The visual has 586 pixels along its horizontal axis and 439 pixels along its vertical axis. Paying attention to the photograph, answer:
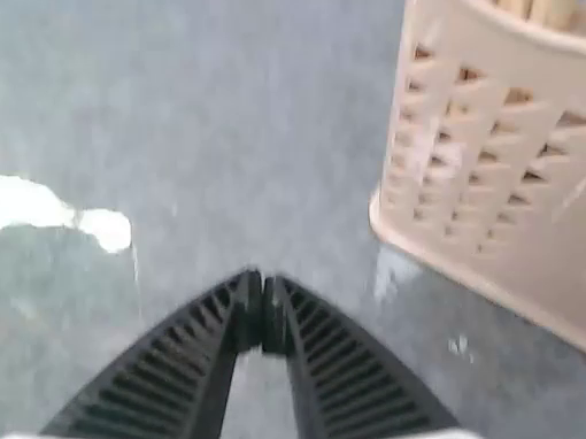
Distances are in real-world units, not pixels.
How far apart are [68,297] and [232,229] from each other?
86 millimetres

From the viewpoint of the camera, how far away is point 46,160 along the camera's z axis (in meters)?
0.296

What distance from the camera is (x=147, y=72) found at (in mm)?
320

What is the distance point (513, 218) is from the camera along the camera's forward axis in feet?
0.625

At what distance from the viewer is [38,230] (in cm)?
27.8

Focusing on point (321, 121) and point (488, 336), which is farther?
point (321, 121)

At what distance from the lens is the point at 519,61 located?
0.130 m

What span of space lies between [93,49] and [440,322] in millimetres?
264

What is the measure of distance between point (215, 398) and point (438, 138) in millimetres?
119

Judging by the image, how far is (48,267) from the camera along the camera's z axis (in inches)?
10.58

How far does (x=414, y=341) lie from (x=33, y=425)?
6.85 inches

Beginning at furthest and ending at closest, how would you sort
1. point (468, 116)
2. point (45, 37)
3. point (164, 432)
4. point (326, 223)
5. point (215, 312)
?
point (45, 37)
point (326, 223)
point (468, 116)
point (215, 312)
point (164, 432)

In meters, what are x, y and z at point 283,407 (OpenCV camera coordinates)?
(-0.004, 0.083, 0.233)

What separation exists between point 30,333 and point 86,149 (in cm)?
10.4

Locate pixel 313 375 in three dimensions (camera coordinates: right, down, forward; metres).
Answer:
(0.004, 0.028, 0.096)

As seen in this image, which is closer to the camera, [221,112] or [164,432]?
[164,432]

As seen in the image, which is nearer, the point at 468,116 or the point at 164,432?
the point at 164,432

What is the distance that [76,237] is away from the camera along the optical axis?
0.275 m

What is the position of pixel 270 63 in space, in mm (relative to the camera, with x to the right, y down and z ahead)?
(-14, -97, 318)

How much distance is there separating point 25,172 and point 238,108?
124mm

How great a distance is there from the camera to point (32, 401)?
0.790ft

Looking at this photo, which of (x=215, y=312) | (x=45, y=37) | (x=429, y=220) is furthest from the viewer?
(x=45, y=37)

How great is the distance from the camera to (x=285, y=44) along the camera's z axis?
1.066ft
